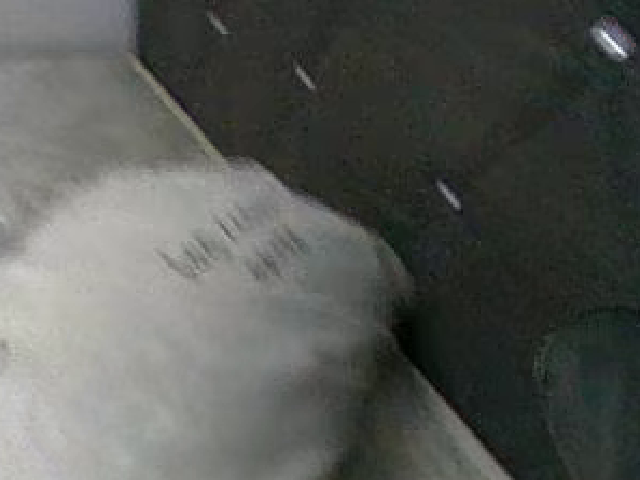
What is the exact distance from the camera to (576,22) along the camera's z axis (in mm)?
605

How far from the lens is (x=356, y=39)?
2.813ft

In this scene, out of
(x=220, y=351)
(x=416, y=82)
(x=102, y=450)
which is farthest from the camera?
(x=416, y=82)

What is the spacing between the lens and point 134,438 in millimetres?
460

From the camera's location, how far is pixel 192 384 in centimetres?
50.7

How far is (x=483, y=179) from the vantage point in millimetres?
705

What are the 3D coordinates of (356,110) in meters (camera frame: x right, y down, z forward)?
(0.033, -0.124, 0.869)

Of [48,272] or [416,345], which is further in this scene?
[416,345]

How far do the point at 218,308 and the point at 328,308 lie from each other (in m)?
0.098

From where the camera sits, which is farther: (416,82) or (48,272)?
(416,82)

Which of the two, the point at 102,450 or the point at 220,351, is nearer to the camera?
the point at 102,450

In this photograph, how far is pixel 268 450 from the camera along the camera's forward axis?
501mm

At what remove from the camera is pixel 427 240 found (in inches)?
30.62

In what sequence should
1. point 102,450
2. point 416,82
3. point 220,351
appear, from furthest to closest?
point 416,82 → point 220,351 → point 102,450

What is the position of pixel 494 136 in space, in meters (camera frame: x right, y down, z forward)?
(0.129, -0.076, 0.687)

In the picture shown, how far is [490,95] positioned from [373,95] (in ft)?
0.559

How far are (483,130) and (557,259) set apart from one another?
0.395ft

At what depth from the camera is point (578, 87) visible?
607 millimetres

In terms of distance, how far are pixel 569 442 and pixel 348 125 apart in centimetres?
79.1

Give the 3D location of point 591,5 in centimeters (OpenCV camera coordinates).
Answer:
(17.0, -14.8, 59.3)

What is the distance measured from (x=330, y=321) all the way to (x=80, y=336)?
0.188 meters

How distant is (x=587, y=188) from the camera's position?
608 millimetres

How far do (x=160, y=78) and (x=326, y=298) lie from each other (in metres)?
0.870
